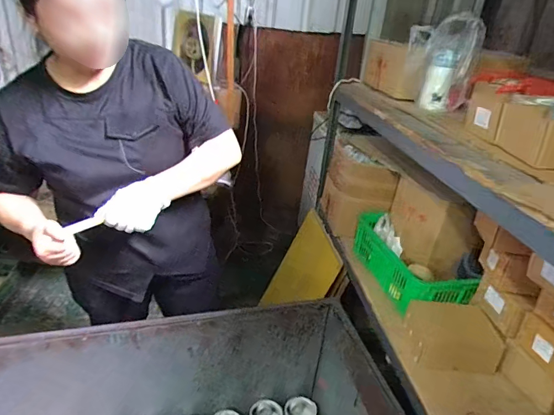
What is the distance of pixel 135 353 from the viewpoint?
1.041 metres

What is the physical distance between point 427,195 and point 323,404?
73.8 centimetres

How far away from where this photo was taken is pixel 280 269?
1.816 metres

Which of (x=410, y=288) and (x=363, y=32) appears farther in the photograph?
(x=363, y=32)

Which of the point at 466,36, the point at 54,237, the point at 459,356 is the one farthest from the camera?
the point at 466,36

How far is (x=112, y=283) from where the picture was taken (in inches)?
34.97

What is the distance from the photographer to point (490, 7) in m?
1.492

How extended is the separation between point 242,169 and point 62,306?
1.311 m

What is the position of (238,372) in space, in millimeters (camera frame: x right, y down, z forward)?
(-119, 515, 1208)

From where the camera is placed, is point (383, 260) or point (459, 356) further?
point (383, 260)

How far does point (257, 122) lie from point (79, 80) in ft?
5.759

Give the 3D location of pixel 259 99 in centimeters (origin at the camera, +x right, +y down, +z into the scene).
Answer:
(-11.2, -68.8, 246.7)

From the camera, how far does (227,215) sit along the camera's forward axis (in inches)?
89.53

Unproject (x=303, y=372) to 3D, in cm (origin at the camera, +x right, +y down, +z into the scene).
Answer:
(8.6, 53.7, 125.4)

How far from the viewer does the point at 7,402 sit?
3.180 ft

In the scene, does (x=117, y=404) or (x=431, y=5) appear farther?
(x=431, y=5)

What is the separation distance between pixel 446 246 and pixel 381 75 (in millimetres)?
649

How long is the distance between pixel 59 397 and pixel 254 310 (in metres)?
0.558

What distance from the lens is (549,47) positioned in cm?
150.3

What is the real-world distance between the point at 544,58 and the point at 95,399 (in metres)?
1.967

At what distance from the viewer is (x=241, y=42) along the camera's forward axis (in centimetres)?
227.8

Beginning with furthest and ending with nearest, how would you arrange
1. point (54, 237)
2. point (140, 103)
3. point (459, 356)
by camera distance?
point (459, 356) → point (140, 103) → point (54, 237)

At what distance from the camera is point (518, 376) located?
2.970 ft
